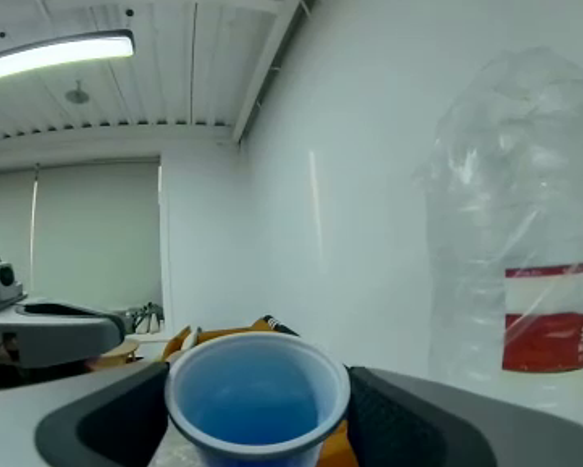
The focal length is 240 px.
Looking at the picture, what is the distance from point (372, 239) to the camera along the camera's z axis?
963 mm

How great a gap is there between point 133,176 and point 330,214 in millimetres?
2685

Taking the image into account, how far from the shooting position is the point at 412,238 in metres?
0.776

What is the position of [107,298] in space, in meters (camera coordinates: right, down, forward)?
(-2.184, 0.760, 2.365)

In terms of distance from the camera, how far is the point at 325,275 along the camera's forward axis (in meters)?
1.293

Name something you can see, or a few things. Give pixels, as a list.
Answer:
- cup (257,419)

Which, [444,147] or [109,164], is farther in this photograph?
[109,164]

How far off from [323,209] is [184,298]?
198.8 cm

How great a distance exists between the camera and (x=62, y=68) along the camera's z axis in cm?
132.8

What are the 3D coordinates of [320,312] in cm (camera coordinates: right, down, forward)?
(16.8, 44.0, 132.6)

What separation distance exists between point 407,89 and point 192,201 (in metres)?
2.496

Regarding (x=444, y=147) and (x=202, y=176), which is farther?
(x=202, y=176)

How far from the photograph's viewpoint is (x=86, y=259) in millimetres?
2332

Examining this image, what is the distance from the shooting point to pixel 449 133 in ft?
0.858

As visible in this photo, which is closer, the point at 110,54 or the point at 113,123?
the point at 110,54

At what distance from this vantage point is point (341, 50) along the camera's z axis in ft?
3.541

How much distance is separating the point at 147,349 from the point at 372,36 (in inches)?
124.53

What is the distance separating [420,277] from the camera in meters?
0.739
